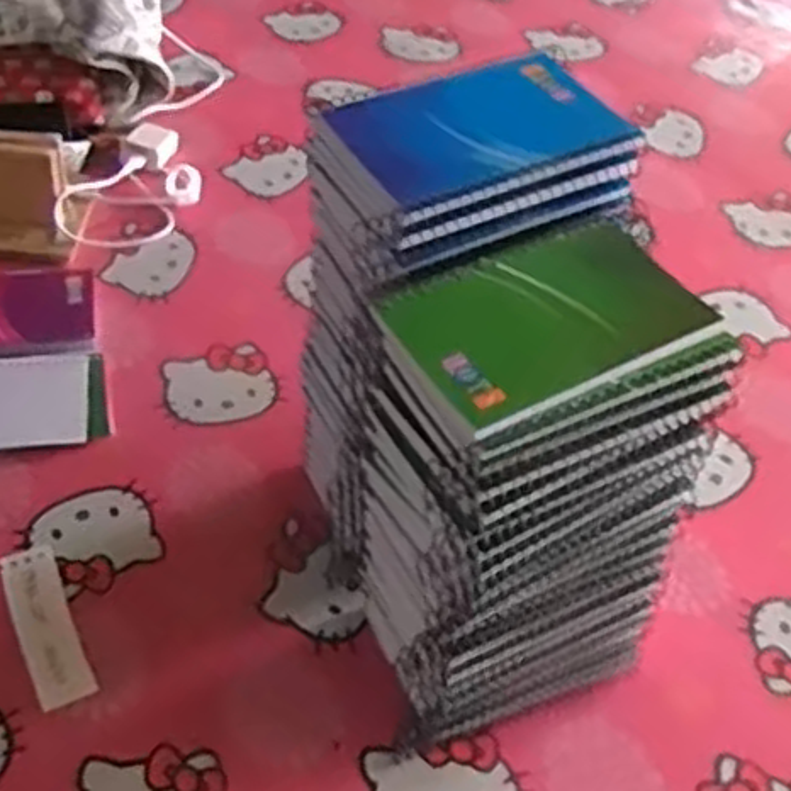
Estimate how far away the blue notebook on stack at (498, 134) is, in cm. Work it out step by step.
Edge pixels: (336, 178), (602, 102)
Physical size ≈ 12.7 cm
Apparent size = √((602 - 336)² + (178 - 102)²) = 277 px
Focal length ≈ 1070 px
Distance = focal length × physical size / apparent size = 1070 × 12.7 / 277 = 49.1 cm
